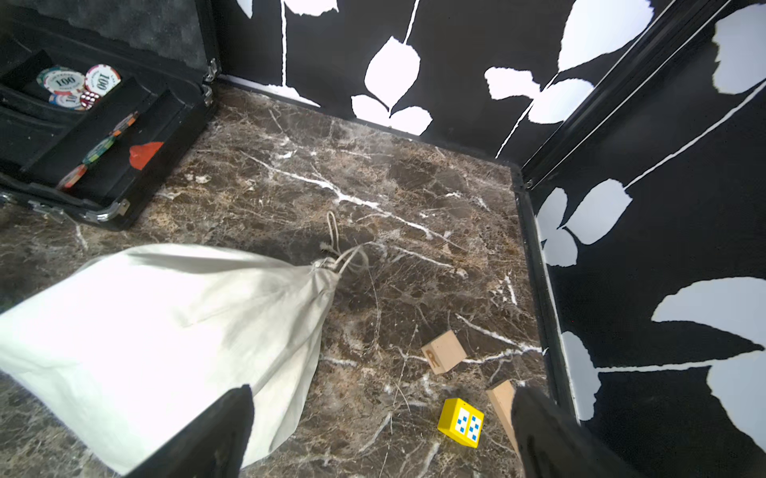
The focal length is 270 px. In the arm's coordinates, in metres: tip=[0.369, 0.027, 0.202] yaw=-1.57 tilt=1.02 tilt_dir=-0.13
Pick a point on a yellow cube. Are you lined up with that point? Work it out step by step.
Yellow cube: at (461, 423)
Where the gripper would land if lowered straight down: (338, 412)
Offset right in the image ≈ 0.112 m
Offset up in the image ≈ -0.007 m
Image right, in the arm's axes = (cos(yaw), sin(yaw)) = (cos(-1.57), sin(-1.57)) = (0.001, -1.000)
Image up, in the arm's axes = (-sin(yaw), cos(yaw)) = (1.000, 0.001)
Move = offset right × image right + offset up × image up = 0.112 × (0.001, -1.000) + (-0.007) × (1.000, 0.001) = (-0.007, -0.112) m
New position = tip + move = (0.369, 0.027) + (-0.007, -0.112) = (0.362, -0.085) m
Length of the move = √((-0.007)² + (-0.112)²) = 0.112 m
Lined up (within 0.02 m)? 0.112 ≥ 0.02, so no
